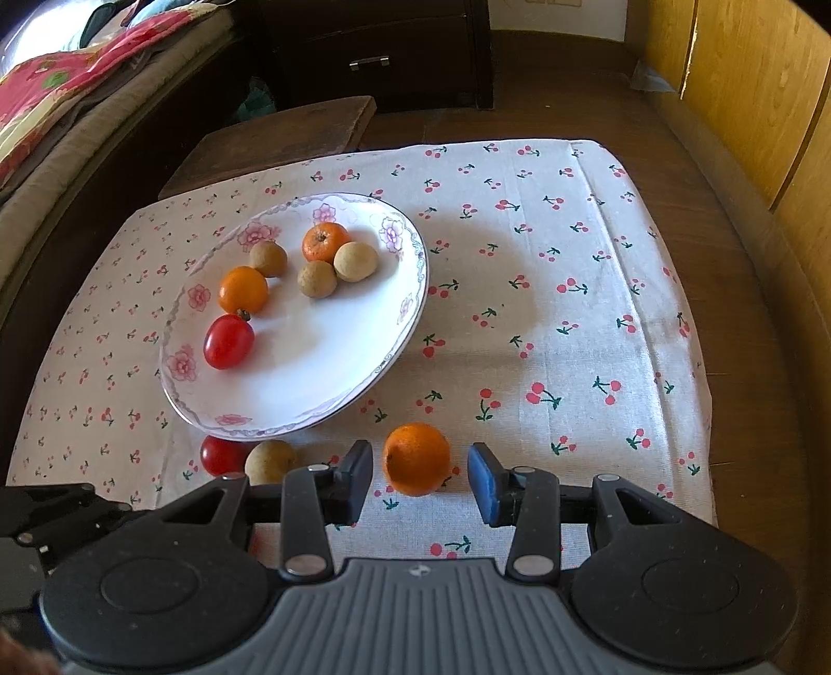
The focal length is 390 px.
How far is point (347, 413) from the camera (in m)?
0.213
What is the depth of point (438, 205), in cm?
28.6
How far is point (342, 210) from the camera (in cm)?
26.4
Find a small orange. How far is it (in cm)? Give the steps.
Location: (415, 458)
Endpoints: (382, 459), (451, 459)
Span in the image = 451 - 382 = 69 px
Actual span ~ 3.0 cm
Depth = focal length * actual span / span in the image = 390 * 3.0 / 69 = 17.0 cm
